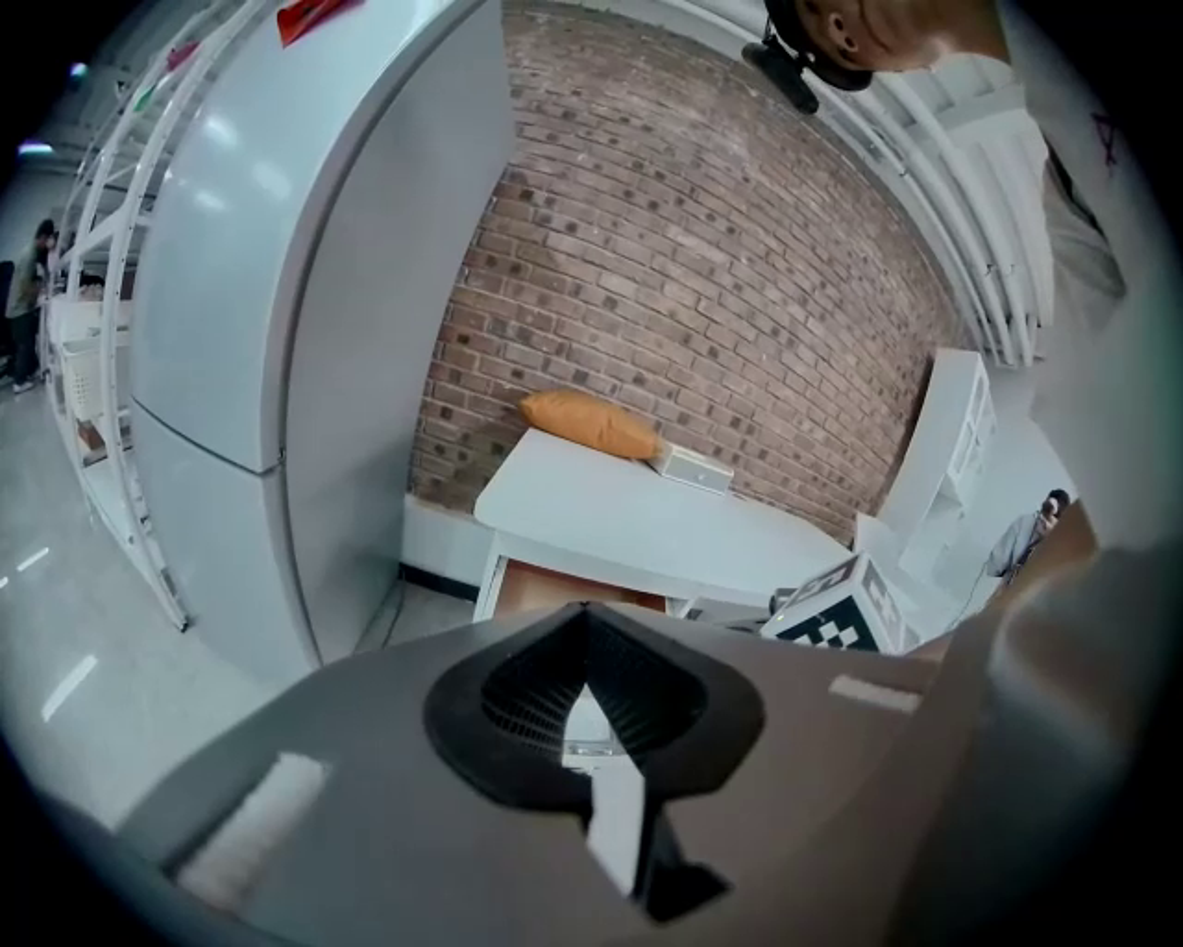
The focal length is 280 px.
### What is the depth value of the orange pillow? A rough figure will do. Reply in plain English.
69 cm or so.

